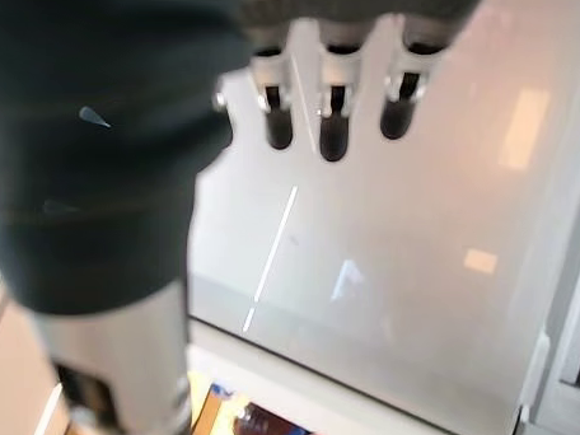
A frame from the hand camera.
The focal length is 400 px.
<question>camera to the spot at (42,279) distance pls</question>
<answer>I'd say 0.059 m.</answer>
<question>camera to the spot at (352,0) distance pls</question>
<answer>I'd say 0.077 m.</answer>
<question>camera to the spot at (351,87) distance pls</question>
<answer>I'd say 0.166 m.</answer>
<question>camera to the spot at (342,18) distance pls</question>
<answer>I'd say 0.081 m.</answer>
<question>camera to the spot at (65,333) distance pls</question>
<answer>I'd say 0.065 m.</answer>
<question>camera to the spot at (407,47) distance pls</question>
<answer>I'd say 0.138 m.</answer>
